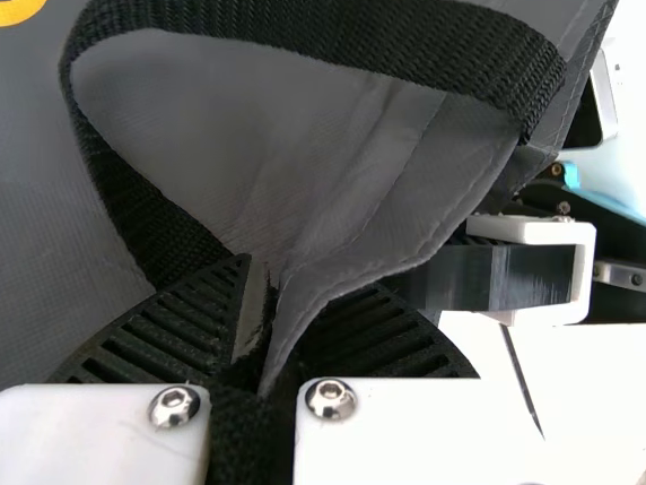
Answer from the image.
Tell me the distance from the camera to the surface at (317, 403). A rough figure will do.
Roughly 0.07 m from the viewpoint.
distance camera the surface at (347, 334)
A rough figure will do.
About 0.10 m from the camera.
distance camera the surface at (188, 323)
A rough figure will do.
Somewhere near 0.09 m.
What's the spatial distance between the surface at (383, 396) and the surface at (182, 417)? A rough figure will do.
I get 0.03 m.
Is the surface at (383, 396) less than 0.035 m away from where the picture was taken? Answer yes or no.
No.
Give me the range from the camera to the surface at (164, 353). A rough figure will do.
The depth is 0.09 m.
